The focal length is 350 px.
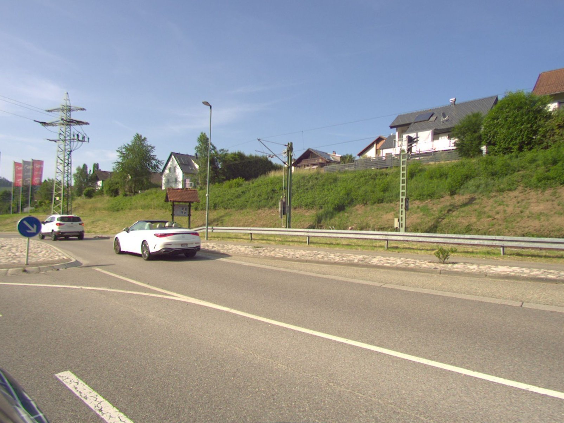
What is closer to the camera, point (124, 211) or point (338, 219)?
point (338, 219)

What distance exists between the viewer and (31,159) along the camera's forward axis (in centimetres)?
4528

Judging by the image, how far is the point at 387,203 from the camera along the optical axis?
29299mm

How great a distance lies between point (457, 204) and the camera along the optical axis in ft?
81.2

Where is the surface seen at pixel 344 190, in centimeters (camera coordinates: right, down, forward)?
(599, -198, 3347)

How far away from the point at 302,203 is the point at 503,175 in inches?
707

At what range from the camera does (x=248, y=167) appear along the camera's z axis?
71163 mm

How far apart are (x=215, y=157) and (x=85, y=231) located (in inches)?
1692

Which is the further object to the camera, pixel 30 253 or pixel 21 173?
pixel 21 173

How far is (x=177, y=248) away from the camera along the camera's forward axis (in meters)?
10.9

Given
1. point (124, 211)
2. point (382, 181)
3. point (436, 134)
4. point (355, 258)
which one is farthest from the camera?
point (124, 211)

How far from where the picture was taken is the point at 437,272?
894 centimetres

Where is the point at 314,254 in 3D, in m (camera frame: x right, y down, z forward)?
(1.12, 1.44, 12.20)

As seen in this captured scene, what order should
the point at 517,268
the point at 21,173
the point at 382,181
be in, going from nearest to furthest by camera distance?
the point at 517,268 → the point at 382,181 → the point at 21,173

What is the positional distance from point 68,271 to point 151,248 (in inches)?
104

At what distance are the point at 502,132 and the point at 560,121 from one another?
3.53 meters

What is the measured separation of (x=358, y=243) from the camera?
1612cm

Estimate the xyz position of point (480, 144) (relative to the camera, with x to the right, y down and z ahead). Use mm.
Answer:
(16925, -5531, 29605)

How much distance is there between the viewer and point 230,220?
41.2 m

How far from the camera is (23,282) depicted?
317 inches

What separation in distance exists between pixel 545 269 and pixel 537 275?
50.7 inches

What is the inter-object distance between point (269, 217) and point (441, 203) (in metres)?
17.7

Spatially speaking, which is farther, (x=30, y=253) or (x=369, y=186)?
(x=369, y=186)
